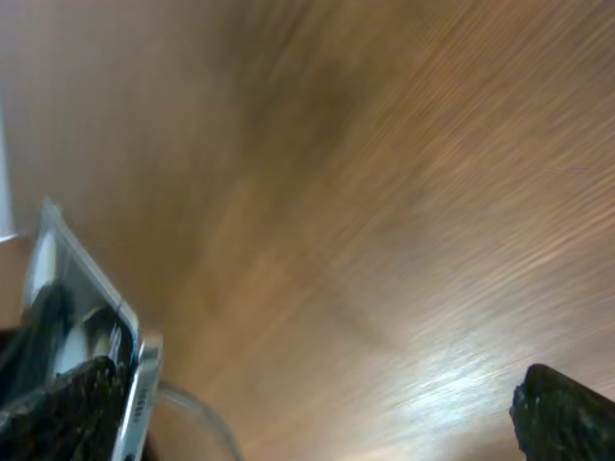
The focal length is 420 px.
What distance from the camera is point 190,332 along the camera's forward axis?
0.474 meters

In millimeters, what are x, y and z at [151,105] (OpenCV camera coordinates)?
(-131, -106, 356)

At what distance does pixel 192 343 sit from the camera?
0.480 meters

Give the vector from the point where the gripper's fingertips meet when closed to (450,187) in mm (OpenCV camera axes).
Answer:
(68, -56, 110)

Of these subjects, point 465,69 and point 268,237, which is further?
point 268,237

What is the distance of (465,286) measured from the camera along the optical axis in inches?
8.65

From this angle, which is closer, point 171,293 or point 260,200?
point 260,200

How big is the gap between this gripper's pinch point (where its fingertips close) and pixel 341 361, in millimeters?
230

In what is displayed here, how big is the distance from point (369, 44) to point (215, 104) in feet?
0.441

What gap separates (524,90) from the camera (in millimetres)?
167

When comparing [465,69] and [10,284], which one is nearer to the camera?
[465,69]

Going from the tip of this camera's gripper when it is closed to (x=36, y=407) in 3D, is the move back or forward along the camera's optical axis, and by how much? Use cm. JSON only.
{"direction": "back", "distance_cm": 2.5}

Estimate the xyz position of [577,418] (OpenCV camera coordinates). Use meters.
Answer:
(0.048, 0.034, 0.072)

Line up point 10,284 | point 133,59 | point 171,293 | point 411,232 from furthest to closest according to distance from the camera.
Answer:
point 10,284 > point 171,293 > point 133,59 > point 411,232

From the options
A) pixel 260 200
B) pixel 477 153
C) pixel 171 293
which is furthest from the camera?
pixel 171 293

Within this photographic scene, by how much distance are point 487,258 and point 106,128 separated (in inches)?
15.03

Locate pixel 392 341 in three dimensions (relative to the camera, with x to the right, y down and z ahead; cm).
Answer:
(5.6, 7.3, 27.0)

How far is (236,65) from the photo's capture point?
27.2cm

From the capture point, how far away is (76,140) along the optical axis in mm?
484

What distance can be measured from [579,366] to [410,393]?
11.2 centimetres

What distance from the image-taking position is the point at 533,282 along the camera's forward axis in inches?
7.66

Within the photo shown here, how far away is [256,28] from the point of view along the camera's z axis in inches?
9.82

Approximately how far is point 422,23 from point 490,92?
0.044 m

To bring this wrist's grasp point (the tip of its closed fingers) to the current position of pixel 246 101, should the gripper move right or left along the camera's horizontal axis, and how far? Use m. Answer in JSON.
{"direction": "left", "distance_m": 0.044}

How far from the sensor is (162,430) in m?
0.690

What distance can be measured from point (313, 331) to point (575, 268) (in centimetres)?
19.4

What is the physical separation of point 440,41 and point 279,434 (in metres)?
0.387
